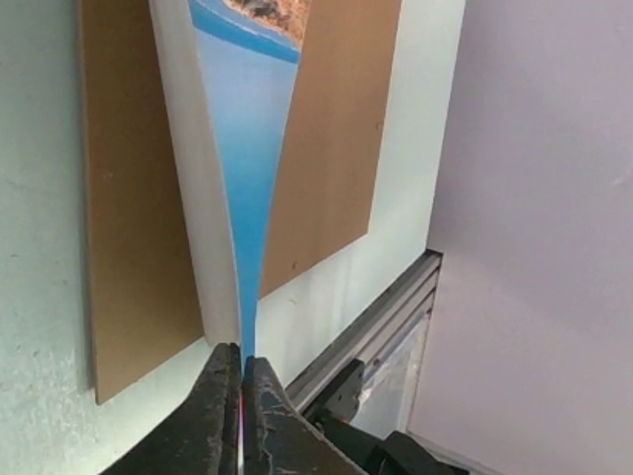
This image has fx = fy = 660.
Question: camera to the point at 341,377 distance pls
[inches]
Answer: The camera is 24.0 in from the point at 341,377.

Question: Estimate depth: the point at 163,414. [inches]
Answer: Somewhere near 14.7 in.

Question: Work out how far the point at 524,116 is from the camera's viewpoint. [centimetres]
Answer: Somewhere near 68.2 cm.

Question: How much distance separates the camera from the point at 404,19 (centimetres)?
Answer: The point at 404,19 sits about 51.8 cm away.

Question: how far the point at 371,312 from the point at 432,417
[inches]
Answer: Around 11.7 in.

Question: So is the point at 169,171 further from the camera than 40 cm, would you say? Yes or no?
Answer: No.

